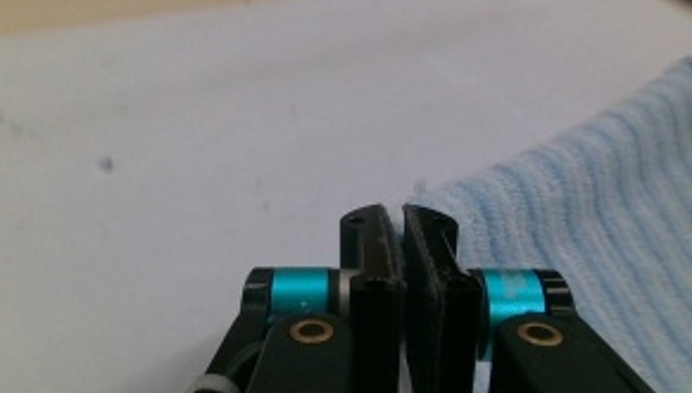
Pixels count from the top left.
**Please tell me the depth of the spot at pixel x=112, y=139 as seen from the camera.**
19.8 cm.

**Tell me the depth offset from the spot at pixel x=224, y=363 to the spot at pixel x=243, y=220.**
11.4 cm.

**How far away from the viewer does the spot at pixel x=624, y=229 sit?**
21.1 cm.

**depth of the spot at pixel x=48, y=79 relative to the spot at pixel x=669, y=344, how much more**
2.9 cm.

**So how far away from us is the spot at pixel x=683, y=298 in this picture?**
20.0 cm.

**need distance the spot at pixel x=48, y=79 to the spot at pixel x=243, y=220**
10.7 cm.

